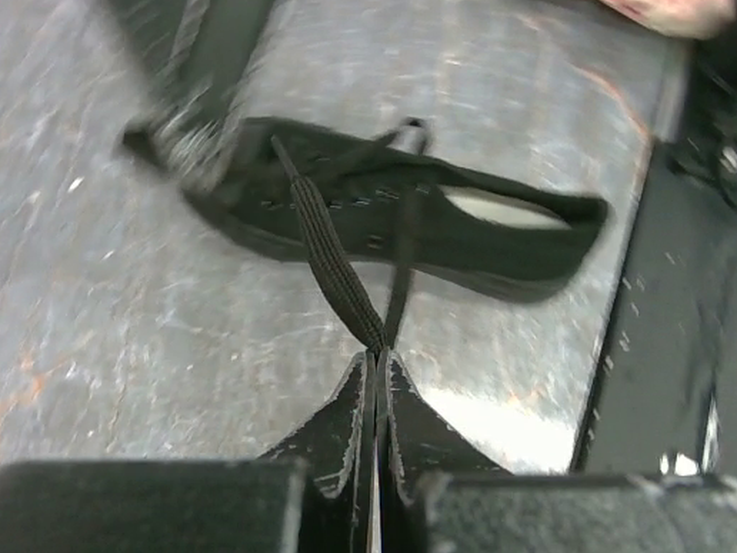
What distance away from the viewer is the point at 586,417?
1.011ft

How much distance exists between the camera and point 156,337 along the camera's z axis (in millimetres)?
333

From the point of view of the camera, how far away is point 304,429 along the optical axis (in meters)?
0.094

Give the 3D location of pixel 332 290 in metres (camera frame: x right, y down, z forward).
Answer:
(-0.010, 0.004, 0.154)

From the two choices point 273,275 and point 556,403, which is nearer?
point 556,403

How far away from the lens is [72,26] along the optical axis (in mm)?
437

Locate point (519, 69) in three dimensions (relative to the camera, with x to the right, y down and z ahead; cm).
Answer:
(11.1, -15.3, 41.3)

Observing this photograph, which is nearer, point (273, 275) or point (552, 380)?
point (552, 380)

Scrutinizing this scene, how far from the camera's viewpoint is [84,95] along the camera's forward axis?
410 millimetres

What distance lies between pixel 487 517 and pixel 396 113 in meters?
0.389

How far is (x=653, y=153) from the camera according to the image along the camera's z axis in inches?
14.95

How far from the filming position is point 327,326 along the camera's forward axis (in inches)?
13.13

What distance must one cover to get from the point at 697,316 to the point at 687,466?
0.090 metres

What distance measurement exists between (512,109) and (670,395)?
0.217 metres

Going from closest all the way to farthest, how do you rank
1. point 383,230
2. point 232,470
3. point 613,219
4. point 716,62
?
point 232,470, point 383,230, point 613,219, point 716,62

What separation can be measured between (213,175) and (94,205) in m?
0.217

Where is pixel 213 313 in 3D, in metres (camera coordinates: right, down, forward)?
(-0.093, 0.023, 0.338)

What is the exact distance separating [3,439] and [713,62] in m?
0.513

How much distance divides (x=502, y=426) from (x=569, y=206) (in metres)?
0.125

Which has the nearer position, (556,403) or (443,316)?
(556,403)

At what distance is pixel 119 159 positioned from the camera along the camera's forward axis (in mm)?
386

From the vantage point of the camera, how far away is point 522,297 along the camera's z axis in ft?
1.095

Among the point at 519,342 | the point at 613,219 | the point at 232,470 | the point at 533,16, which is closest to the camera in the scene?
the point at 232,470
